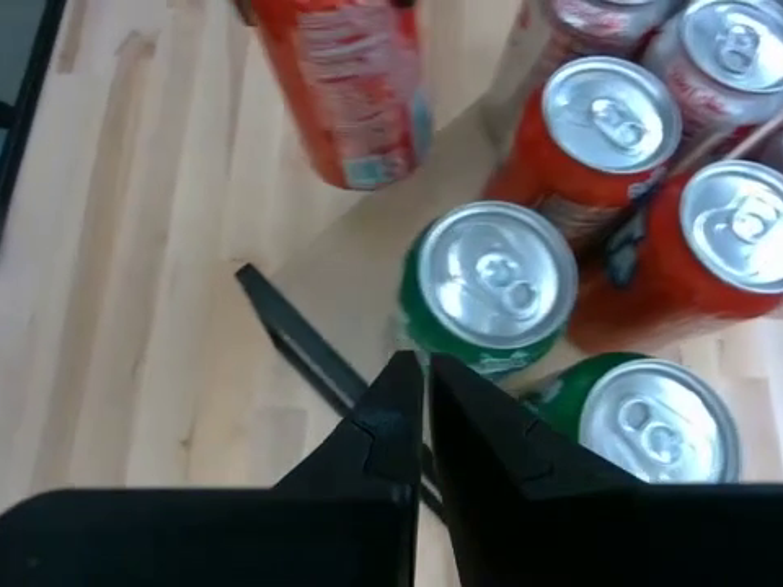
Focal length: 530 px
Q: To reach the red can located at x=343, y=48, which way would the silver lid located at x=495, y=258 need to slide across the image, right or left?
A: left
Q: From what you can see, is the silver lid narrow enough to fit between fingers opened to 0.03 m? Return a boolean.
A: False
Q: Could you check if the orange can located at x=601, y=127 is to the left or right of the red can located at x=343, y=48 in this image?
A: right
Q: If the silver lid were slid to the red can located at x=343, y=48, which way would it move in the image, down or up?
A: up
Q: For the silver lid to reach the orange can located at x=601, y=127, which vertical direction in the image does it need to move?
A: up
